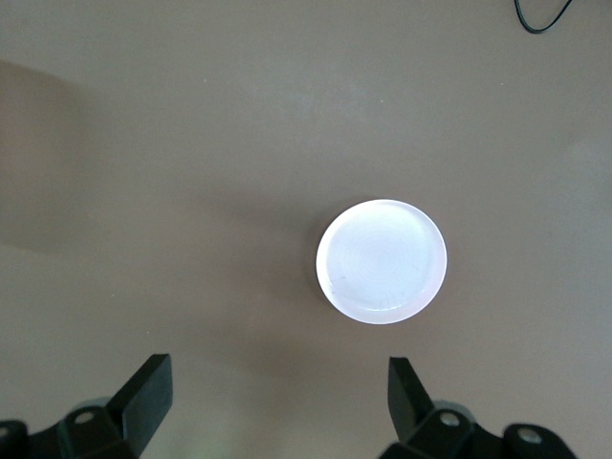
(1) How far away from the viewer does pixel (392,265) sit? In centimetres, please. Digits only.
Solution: 54.1
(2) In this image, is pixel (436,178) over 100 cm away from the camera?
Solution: No
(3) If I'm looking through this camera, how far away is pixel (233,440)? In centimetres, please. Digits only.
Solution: 61.3
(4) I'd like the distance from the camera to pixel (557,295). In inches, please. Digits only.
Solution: 21.6
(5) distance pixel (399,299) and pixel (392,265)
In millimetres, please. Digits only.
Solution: 55
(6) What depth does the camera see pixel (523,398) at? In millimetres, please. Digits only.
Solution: 583
